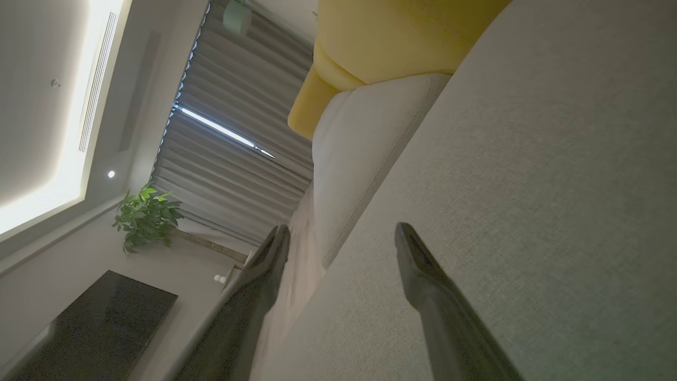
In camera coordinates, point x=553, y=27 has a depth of 9 in.
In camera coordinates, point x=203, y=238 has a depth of 138 in.
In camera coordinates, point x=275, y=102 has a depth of 133 in.
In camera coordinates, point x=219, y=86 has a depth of 128 in.
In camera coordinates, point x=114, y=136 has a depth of 116 in.
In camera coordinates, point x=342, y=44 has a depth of 38 in.
